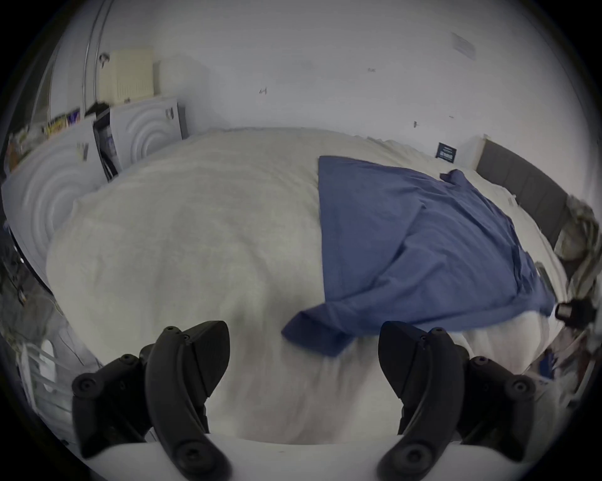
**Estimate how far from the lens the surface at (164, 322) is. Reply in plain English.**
Close to 127 millimetres.

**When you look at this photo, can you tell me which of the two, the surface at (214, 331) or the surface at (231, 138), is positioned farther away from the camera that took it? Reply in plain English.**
The surface at (231, 138) is further away.

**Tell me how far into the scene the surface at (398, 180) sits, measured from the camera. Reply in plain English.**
Maybe 377 millimetres.

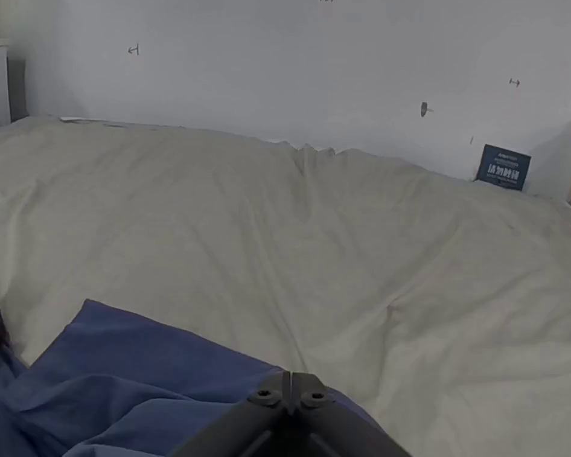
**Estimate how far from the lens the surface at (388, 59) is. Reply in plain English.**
Close to 901 millimetres.

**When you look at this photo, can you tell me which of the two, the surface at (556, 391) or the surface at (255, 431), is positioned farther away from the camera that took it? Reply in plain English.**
The surface at (556, 391) is further away.

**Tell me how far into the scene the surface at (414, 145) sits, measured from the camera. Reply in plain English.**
Maybe 994 millimetres.

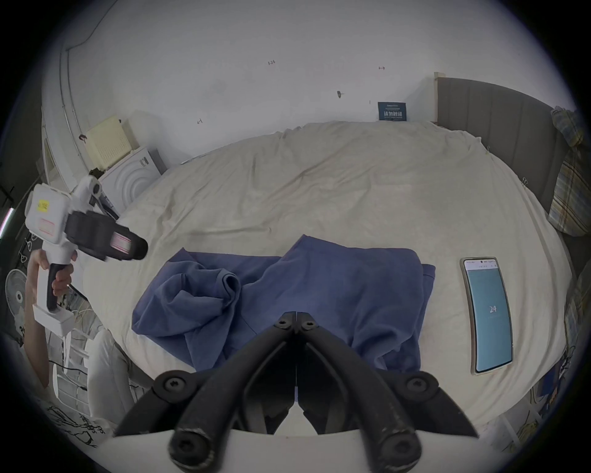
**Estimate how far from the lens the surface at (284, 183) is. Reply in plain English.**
Close to 413 millimetres.

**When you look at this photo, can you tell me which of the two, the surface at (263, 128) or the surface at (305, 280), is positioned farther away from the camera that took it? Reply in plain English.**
The surface at (263, 128) is further away.

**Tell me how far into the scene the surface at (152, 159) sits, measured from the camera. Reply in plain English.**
Maybe 1219 millimetres.

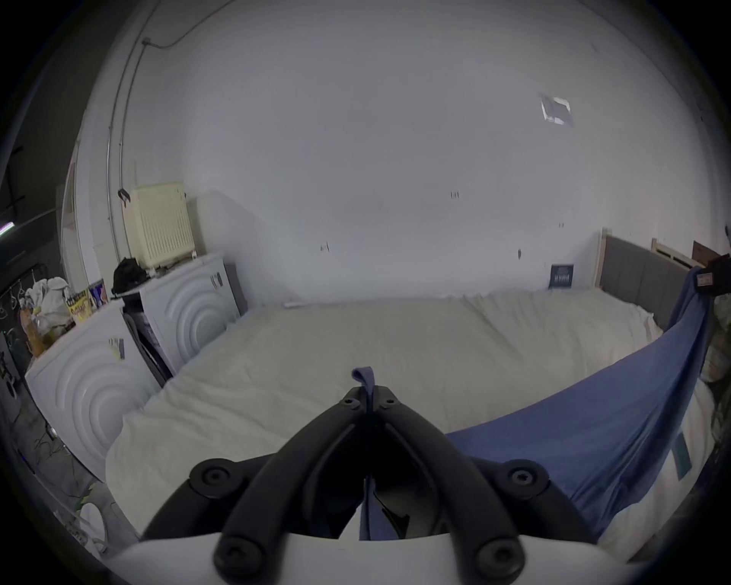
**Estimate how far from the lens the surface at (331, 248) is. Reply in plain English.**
Close to 1066 millimetres.

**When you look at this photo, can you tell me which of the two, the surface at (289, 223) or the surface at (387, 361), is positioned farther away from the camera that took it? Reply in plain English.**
The surface at (289, 223) is further away.

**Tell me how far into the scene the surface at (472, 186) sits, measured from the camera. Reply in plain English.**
Maybe 832 millimetres.

